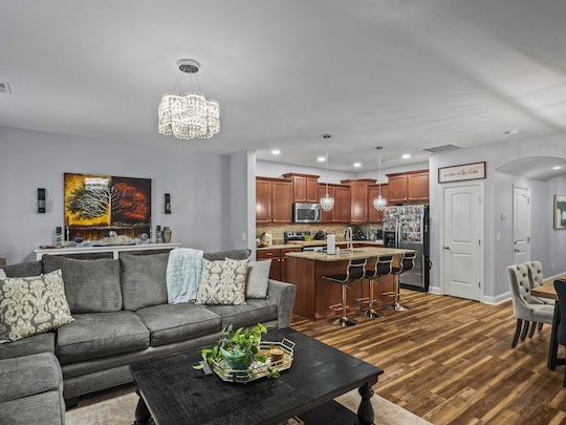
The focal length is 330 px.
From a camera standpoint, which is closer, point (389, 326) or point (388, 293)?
point (389, 326)

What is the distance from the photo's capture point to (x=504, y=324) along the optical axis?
4634 millimetres

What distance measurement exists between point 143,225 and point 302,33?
440cm

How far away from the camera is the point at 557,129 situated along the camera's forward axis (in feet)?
16.0

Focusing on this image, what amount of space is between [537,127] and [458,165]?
1.49 m

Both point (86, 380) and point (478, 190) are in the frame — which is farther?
point (478, 190)

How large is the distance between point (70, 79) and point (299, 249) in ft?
16.2

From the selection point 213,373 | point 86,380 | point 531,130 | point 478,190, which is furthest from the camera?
point 478,190

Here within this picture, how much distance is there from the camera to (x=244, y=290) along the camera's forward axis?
3663 mm

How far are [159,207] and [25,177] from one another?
198 centimetres

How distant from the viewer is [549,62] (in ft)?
9.19

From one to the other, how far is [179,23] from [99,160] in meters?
3.87

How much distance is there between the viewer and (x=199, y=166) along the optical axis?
6275 mm

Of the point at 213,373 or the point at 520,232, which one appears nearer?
the point at 213,373

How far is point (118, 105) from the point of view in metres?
3.71

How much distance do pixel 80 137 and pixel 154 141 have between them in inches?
43.7

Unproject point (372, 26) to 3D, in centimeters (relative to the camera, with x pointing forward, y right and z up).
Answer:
(226, 60, 124)

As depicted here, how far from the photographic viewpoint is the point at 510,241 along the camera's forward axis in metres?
6.10

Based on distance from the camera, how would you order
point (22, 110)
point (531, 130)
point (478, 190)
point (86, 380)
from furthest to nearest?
1. point (478, 190)
2. point (531, 130)
3. point (22, 110)
4. point (86, 380)

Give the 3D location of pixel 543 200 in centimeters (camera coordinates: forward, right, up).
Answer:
(738, 553, 25)

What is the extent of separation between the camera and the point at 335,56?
8.75 feet

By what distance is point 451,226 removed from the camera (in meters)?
6.29

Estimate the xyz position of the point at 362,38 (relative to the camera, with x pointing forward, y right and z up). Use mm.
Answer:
(2403, 560, 1245)
